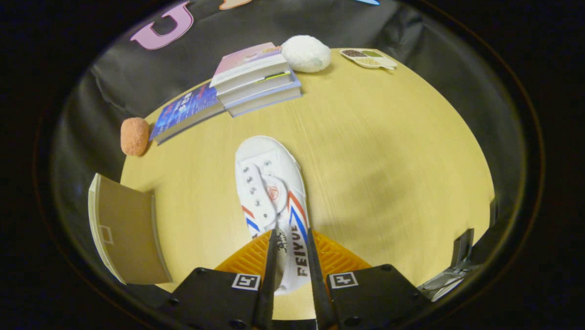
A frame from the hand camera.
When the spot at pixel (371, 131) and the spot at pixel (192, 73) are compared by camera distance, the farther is the spot at pixel (192, 73).
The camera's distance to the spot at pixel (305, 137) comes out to 10.5 inches.
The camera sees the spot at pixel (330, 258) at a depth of 3.6 inches.
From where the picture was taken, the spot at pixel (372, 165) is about 8.9 inches away.
